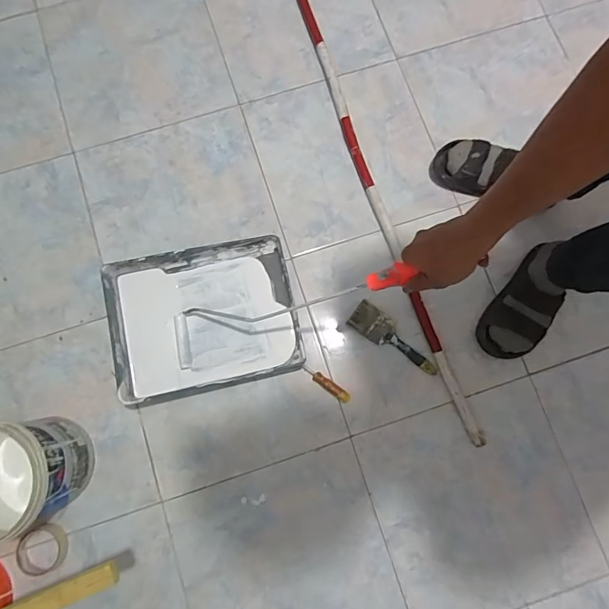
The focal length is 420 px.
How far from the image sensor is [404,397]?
2.753ft

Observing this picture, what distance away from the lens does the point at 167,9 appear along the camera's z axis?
1.005m

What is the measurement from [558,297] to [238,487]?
0.737 m

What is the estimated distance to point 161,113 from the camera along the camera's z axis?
3.130 feet

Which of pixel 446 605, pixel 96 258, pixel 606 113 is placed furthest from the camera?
pixel 96 258

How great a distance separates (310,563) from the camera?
0.785 metres

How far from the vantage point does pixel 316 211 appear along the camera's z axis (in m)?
0.915

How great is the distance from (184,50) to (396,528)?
1.142 metres

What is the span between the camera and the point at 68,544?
788 millimetres

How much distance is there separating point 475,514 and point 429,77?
37.43 inches

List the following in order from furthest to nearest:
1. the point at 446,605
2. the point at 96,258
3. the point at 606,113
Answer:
the point at 96,258 → the point at 446,605 → the point at 606,113

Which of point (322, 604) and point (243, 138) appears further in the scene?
point (243, 138)

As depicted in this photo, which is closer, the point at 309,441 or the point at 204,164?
the point at 309,441

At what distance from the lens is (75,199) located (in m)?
0.934

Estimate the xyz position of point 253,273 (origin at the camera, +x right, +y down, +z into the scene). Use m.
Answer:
(-0.107, -0.064, 0.864)

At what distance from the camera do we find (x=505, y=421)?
32.70 inches

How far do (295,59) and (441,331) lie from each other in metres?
0.711

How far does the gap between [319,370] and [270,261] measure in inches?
9.73

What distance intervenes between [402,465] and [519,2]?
1.115 meters

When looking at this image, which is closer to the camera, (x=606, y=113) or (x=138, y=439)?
(x=606, y=113)

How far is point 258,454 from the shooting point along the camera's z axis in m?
0.830

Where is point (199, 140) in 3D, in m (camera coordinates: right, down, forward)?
(-0.237, -0.370, 0.939)

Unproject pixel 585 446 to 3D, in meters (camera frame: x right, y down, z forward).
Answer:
(0.564, 0.285, 0.836)
